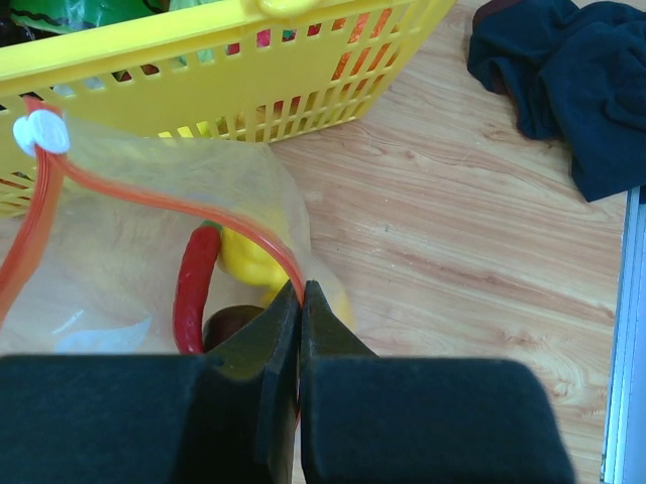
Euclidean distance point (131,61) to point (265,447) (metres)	0.189
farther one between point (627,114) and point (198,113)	point (627,114)
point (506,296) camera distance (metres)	0.417
